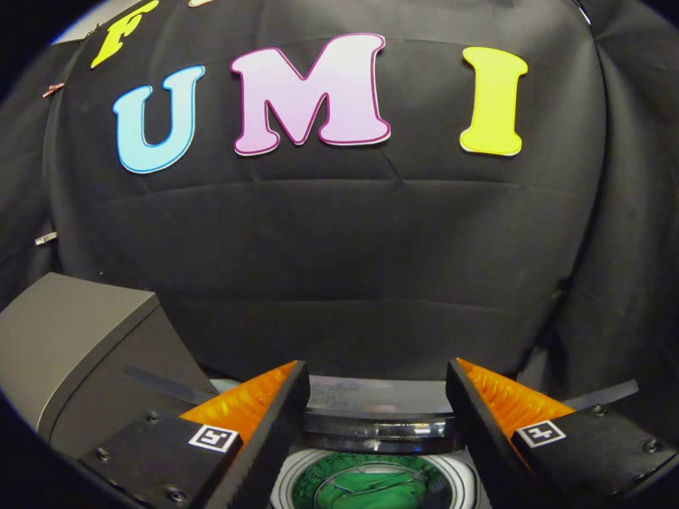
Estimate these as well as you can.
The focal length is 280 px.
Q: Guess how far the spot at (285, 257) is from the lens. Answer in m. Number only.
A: 0.701
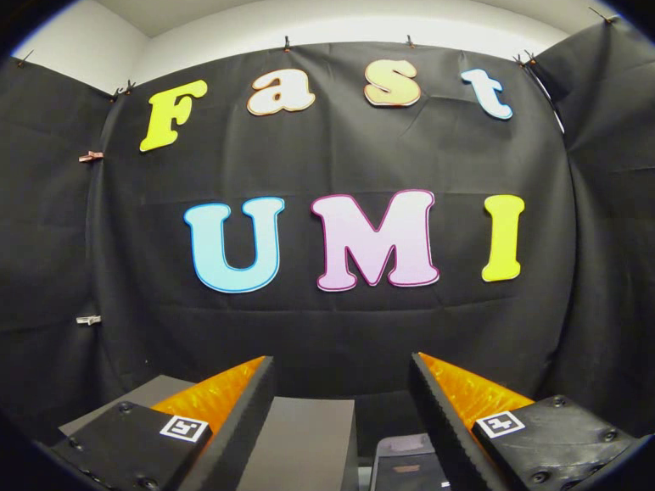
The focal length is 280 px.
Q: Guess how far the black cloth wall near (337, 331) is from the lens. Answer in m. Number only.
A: 0.800
